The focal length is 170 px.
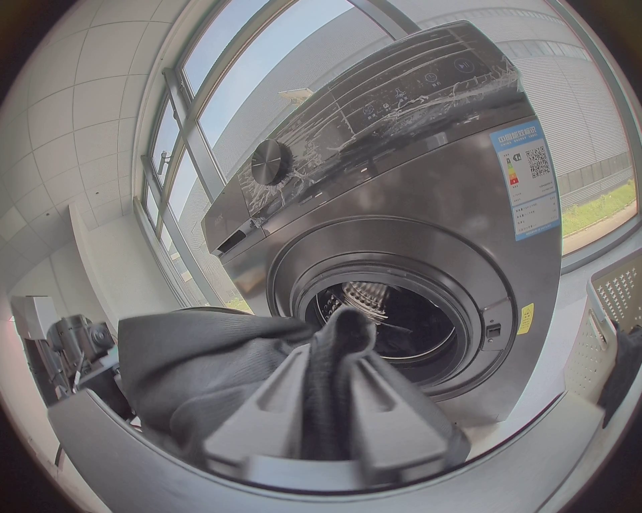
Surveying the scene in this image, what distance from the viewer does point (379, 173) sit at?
0.516 feet

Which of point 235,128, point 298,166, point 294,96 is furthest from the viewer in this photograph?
point 235,128

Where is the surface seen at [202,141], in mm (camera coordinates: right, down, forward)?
(-981, -937, 1084)

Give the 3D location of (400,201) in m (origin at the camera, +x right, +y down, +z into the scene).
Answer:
(0.079, -0.055, 0.162)

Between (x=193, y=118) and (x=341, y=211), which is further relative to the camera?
(x=193, y=118)

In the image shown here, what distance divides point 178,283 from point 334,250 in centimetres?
368.1

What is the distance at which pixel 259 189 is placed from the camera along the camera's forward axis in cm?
22.9

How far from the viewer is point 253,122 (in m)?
0.88

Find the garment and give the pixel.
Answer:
(201,361)

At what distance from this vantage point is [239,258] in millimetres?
333

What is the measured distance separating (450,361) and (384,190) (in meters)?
0.30

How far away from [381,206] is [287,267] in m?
0.18

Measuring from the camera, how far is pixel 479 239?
0.14 m

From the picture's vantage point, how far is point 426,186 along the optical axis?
144 millimetres

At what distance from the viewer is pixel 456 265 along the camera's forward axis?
0.17 m

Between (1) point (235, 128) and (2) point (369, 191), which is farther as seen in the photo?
(1) point (235, 128)

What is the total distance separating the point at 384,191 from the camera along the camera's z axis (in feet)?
0.54

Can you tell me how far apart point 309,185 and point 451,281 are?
0.20 m

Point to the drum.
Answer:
(395, 328)
